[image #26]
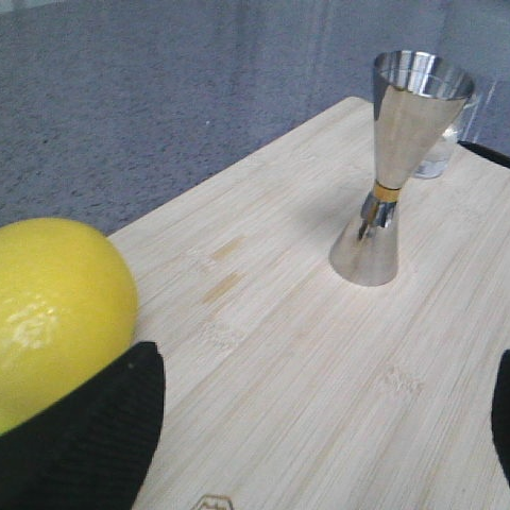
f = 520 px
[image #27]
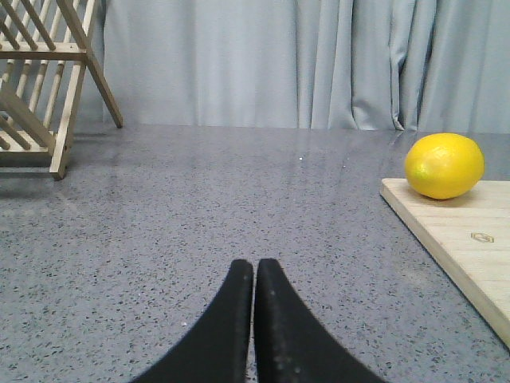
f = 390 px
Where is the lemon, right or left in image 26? Left.
